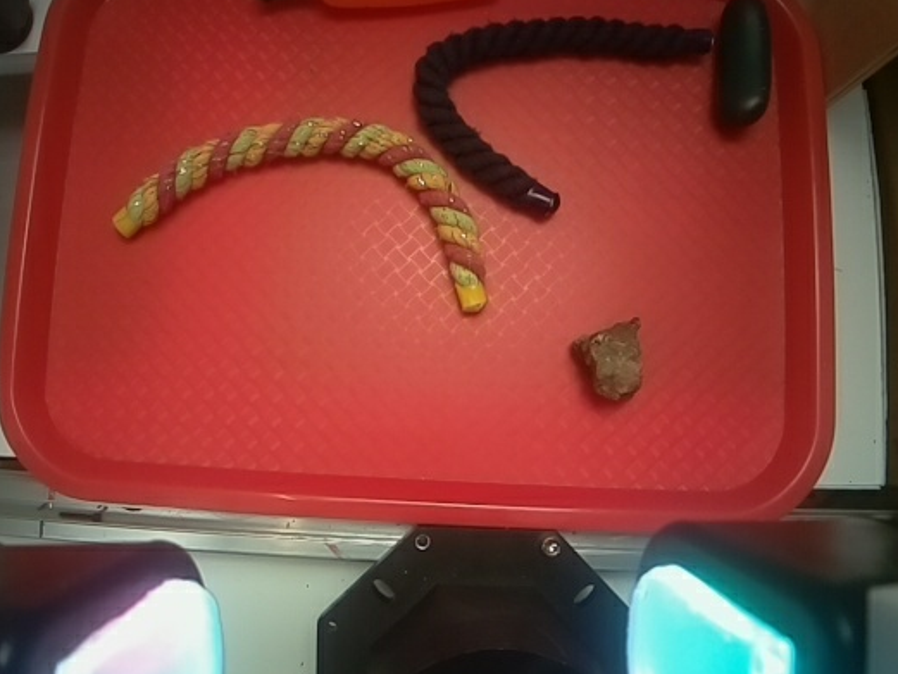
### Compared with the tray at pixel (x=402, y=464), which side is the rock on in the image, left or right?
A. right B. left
A. right

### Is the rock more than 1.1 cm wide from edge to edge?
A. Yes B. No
A. Yes

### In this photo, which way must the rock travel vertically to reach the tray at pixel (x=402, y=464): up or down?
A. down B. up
A. down

